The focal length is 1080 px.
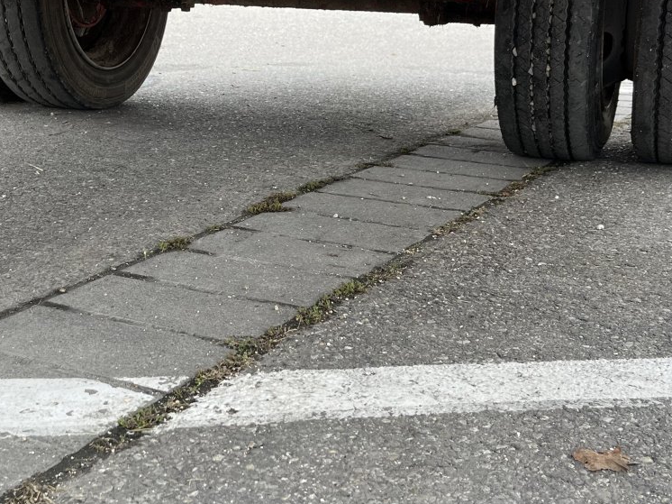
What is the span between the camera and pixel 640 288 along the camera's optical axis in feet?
7.53

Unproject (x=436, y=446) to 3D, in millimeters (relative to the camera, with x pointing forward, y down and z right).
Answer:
(1580, 270, 136)

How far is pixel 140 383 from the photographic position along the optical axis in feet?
5.61

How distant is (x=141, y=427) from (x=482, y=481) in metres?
0.48

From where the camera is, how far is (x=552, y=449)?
62.7 inches

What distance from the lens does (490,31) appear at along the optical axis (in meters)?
8.88

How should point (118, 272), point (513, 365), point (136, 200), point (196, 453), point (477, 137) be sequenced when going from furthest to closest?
1. point (477, 137)
2. point (136, 200)
3. point (118, 272)
4. point (513, 365)
5. point (196, 453)

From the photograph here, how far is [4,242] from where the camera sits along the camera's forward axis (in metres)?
2.39

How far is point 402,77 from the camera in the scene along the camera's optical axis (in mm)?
5510

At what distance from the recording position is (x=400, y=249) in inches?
98.6

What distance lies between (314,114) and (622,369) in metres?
2.56

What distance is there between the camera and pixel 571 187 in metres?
3.15

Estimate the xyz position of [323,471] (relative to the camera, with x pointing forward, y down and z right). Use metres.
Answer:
(1.50, 0.29, -0.02)

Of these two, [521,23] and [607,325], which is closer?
[607,325]

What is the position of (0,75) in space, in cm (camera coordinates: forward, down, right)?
(390, -66, -126)

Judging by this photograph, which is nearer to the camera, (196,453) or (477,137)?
(196,453)

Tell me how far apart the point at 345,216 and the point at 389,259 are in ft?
1.20

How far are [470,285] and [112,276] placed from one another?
0.73 meters

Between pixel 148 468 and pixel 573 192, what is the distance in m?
1.91

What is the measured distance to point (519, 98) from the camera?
128 inches

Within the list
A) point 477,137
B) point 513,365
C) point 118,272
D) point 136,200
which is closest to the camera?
point 513,365

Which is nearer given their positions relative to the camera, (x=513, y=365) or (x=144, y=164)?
(x=513, y=365)

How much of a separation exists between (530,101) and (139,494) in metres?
2.17
